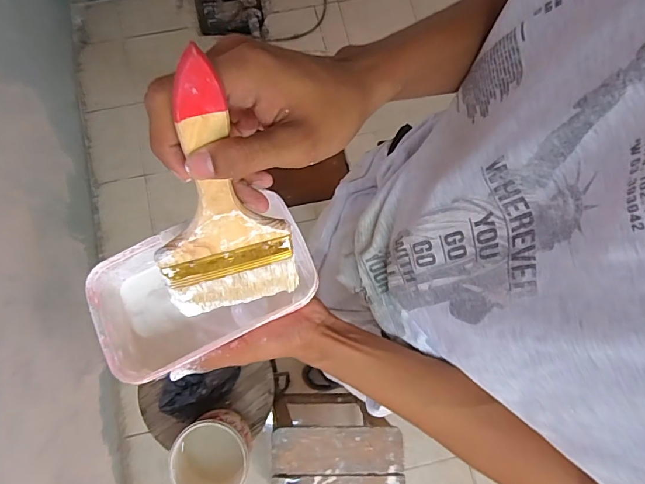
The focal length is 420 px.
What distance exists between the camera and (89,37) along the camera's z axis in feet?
5.48

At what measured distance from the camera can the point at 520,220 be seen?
0.27 meters

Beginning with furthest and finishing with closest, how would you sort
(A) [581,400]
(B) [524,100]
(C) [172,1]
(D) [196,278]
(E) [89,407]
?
(C) [172,1] → (E) [89,407] → (D) [196,278] → (B) [524,100] → (A) [581,400]

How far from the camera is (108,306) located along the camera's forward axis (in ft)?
1.18

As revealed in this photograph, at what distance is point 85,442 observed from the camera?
116.2cm

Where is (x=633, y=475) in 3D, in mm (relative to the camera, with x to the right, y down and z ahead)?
(158, 120, 231)

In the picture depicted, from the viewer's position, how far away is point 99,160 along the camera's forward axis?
158.6 cm

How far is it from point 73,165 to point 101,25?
0.69 meters

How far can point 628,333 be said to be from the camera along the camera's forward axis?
0.640 feet

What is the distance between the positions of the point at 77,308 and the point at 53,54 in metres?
0.95

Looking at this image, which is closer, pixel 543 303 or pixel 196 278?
pixel 543 303

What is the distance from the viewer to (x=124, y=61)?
1706 millimetres

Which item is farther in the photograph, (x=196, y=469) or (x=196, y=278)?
(x=196, y=469)

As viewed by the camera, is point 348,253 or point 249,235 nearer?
point 249,235

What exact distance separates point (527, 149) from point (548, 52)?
0.06m

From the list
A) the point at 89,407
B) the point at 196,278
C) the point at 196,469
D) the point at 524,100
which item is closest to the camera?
the point at 524,100

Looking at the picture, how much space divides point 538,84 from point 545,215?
76 millimetres

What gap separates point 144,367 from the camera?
1.228ft

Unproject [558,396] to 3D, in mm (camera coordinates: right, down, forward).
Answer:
(134, 88, 254)

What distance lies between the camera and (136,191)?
1.54m

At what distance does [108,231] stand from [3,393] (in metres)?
0.72

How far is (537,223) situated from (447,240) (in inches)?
3.15

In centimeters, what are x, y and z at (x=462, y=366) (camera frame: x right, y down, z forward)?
(10.7, 9.7, 33.8)
